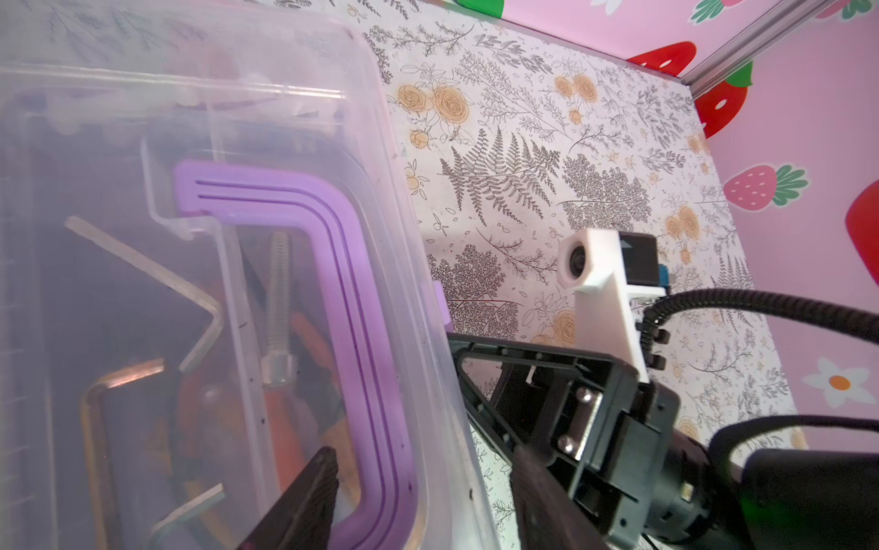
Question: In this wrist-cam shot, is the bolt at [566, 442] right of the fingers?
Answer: Yes.

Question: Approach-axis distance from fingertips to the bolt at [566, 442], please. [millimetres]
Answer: Approx. 26 millimetres.

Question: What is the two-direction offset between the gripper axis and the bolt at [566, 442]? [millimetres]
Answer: Right 60 millimetres; down 24 millimetres.

